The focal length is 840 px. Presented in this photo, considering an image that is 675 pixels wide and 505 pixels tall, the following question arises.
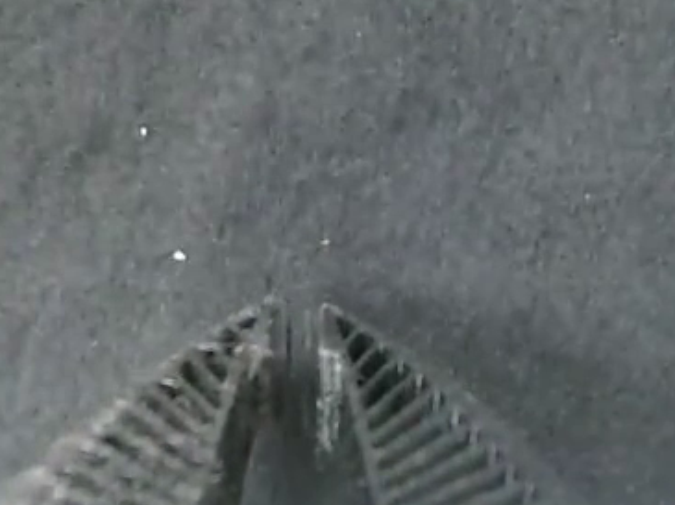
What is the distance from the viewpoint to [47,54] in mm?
138

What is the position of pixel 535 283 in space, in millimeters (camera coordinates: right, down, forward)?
(31, 5, 133)

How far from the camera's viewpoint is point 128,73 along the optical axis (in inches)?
5.41

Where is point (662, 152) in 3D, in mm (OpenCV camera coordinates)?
(53, -16, 135)

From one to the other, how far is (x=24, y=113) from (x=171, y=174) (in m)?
0.026

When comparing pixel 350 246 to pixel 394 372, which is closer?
pixel 394 372

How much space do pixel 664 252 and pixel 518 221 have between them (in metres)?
0.024

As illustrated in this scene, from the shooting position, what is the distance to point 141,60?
0.137 m

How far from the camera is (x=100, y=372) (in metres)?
0.138

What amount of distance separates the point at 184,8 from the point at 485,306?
69 millimetres

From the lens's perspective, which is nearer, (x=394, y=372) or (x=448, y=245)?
(x=394, y=372)

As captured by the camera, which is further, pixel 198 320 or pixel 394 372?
pixel 198 320

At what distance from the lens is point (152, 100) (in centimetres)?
13.7

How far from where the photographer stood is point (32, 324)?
0.138 metres

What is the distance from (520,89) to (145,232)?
65 mm

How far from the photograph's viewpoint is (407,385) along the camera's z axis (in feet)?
0.360

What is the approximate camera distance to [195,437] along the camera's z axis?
9.9 cm

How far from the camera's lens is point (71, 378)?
0.138 metres

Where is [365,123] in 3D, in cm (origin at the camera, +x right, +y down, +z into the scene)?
(0.5, -2.1, 13.6)

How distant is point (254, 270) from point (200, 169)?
0.019 m

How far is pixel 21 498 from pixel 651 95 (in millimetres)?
108
